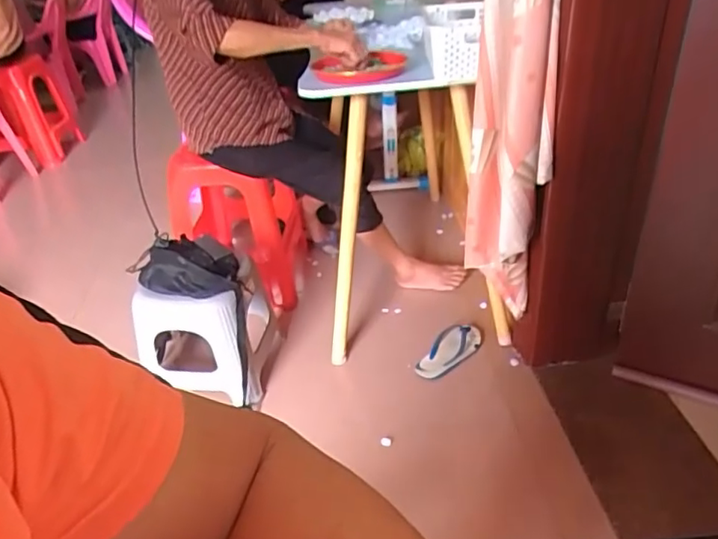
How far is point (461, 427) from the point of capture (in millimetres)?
1448

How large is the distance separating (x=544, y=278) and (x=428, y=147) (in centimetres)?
119.1

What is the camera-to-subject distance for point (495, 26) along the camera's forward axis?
1137mm

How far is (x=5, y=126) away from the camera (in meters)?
2.47

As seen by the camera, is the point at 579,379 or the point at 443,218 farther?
the point at 443,218

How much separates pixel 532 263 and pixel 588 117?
371mm

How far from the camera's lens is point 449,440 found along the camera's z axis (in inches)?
56.52

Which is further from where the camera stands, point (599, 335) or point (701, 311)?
point (599, 335)

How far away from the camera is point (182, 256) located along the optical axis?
1.31 metres

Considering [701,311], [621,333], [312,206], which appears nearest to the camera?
[701,311]

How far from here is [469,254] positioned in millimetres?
1410

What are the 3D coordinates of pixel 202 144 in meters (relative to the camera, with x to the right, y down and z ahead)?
(-0.409, -0.325, 1.511)

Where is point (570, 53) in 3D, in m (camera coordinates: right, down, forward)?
(0.398, -0.406, 1.090)

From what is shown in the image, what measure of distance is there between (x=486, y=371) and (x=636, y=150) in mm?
654

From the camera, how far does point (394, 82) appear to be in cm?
123.7

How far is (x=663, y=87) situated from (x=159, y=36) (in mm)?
1130

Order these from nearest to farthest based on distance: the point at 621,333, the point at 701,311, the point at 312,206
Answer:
the point at 701,311 → the point at 621,333 → the point at 312,206

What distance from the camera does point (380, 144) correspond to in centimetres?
245.2

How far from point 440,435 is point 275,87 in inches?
38.68

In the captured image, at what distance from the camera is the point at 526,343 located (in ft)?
5.24

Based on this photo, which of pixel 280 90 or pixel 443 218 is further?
pixel 443 218

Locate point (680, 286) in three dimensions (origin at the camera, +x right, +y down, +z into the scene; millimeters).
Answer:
(740, 39, 1333)

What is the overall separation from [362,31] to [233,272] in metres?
0.76
